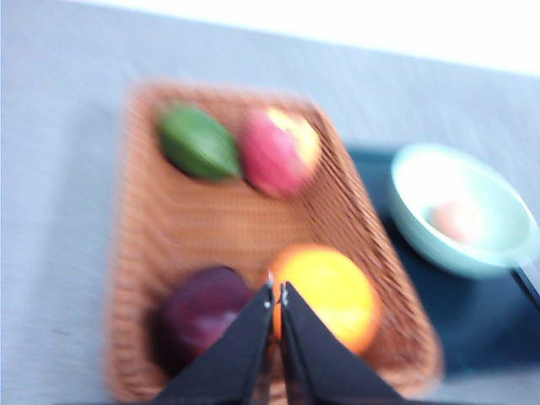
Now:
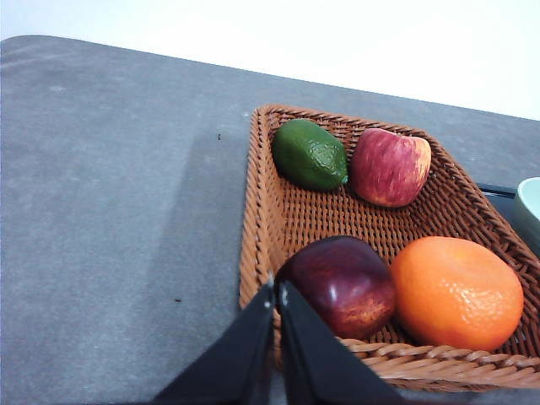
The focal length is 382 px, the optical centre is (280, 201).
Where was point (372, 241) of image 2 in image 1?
[262, 236]
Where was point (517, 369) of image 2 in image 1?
hidden
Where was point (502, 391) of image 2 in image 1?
hidden
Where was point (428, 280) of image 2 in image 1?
hidden
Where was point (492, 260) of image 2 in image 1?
[349, 276]
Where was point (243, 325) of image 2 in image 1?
on the gripper
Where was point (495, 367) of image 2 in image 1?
hidden
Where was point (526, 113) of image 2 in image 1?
[438, 52]
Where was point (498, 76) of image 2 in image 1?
[411, 15]
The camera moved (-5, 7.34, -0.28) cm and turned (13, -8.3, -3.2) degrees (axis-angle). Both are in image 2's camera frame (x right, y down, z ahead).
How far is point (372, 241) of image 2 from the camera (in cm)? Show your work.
Match in image 1: (262, 236)
Lens distortion: small
Corrected for the turn = (262, 236) rotated by (-13, 8.3, 3.2) degrees = (314, 328)
Disparity in y = 328 − 241 = 87 px
Pixels from centre = 328 − 201 = 127 px
Depth = (focal length × move down − pixels from centre × move ahead) / disparity = (382 × 7.34 − 127 × (-0.28)) / 87 = (2803.88 − (-35.56)) / 87 = 2839.44 / 87 = 32.6 cm
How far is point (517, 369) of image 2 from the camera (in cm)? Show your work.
Match in image 1: hidden, so can't triangulate
Depth by eye ≈ 18.3 cm
